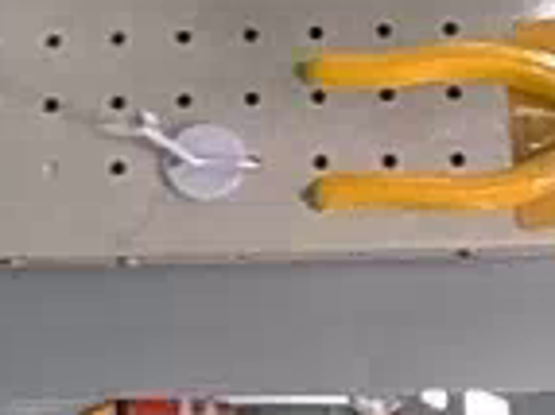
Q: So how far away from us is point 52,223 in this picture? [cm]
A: Approximately 35.5 centimetres.
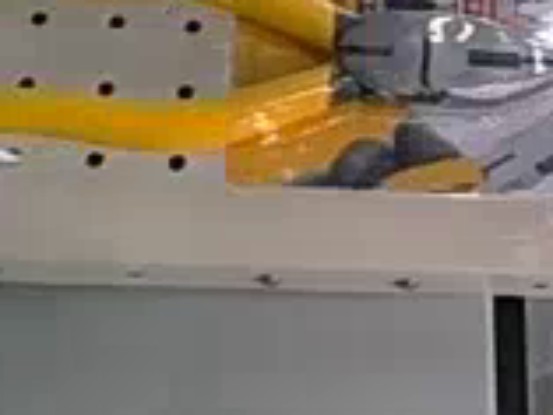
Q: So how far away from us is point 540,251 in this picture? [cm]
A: Approximately 26.4 centimetres.
